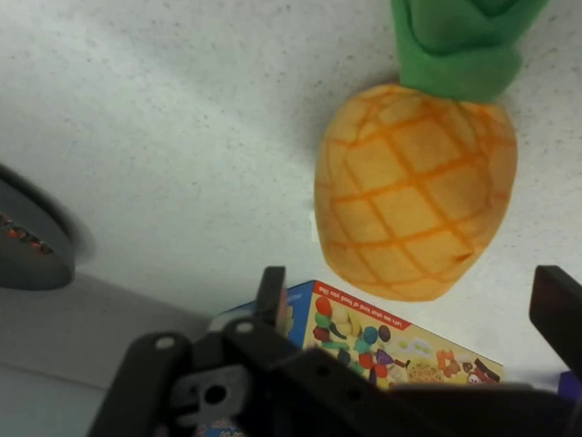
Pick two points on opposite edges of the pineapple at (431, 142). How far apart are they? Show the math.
True size ≈ 7.5 cm
Edges: (329, 123), (517, 159)
Size in pixels = √((517 − 329)² + (159 − 123)²) = 191 px
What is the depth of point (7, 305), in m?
0.457
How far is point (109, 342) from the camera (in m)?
0.503
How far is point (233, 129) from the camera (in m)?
0.238
